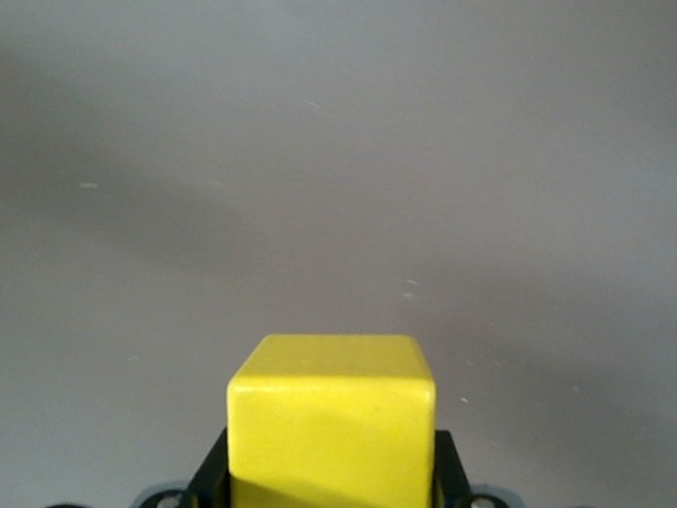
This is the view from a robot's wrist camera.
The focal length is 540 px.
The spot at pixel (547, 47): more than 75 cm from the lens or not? no
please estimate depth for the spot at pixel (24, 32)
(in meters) Approximately 0.412 m.
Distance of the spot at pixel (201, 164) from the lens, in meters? Close to 0.408 m.
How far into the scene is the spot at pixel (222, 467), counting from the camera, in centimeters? Depth: 13.7 cm.
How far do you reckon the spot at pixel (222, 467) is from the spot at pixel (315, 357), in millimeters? My estimate is 37 mm.
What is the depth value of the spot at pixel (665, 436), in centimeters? 38.7 cm or so.
